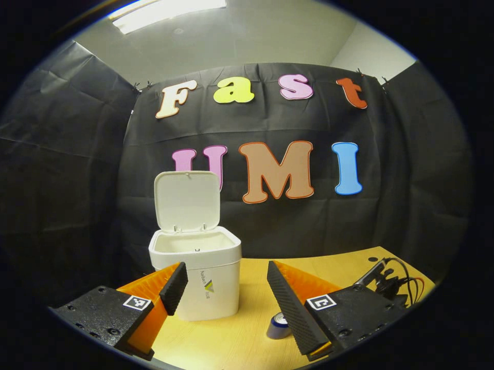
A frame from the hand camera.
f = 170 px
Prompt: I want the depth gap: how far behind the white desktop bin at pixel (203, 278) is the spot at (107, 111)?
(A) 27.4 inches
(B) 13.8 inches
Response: B

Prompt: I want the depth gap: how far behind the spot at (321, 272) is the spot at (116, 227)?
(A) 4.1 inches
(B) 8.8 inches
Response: B

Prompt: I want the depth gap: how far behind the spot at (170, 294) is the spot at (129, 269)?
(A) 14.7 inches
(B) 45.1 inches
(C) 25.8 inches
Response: C

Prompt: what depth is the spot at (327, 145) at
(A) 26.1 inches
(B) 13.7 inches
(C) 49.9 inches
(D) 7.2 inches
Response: A

